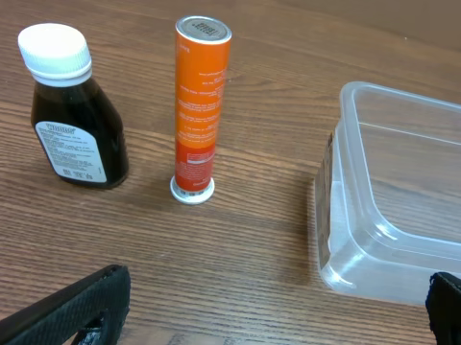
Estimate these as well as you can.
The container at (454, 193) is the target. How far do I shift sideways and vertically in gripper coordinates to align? right: 18.7 cm, then down: 9.1 cm
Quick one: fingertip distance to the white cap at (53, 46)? 16.1 cm
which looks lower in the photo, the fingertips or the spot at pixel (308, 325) the spot at pixel (308, 325)
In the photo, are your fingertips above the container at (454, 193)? no
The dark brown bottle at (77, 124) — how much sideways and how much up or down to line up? left: 11.8 cm, then up: 1.8 cm
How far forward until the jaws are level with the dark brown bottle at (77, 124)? 10.6 cm
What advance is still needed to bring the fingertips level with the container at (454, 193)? 21.6 cm
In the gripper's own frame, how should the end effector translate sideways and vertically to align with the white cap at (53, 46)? left: 11.3 cm, then up: 6.1 cm
